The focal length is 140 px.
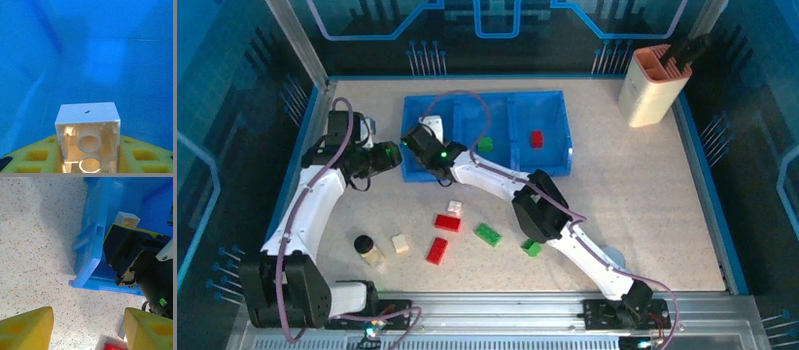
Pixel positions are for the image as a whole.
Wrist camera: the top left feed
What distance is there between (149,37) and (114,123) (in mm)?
120

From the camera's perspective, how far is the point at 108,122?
6.9cm

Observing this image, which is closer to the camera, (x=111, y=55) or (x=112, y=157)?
(x=112, y=157)

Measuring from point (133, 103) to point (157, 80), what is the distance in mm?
35

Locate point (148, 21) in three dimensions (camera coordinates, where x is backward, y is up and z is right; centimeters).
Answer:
(-13.6, 6.2, 5.9)

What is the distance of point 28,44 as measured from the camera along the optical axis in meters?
0.114

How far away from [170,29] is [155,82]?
53mm

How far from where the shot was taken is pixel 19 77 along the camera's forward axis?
10.7cm

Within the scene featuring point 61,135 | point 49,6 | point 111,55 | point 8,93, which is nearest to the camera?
point 61,135

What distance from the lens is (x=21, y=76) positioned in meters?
0.110

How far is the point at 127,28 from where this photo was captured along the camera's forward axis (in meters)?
0.149

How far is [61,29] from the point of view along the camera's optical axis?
15.4 centimetres

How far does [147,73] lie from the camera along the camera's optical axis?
0.146m

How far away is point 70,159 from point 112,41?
13.3cm

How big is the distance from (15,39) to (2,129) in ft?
0.201

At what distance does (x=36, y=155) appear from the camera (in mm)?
71

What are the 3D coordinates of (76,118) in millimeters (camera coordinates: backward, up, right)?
(-71, -16, -5)

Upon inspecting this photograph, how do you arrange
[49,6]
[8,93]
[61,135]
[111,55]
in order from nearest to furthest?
1. [61,135]
2. [8,93]
3. [49,6]
4. [111,55]

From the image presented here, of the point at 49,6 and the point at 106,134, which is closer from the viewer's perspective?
the point at 106,134

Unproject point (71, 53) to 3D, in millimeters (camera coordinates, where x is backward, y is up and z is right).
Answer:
(-168, 39, -18)

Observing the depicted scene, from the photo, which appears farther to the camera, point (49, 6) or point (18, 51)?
point (49, 6)

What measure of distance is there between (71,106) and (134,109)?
7.5cm

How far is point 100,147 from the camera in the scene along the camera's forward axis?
0.241 ft
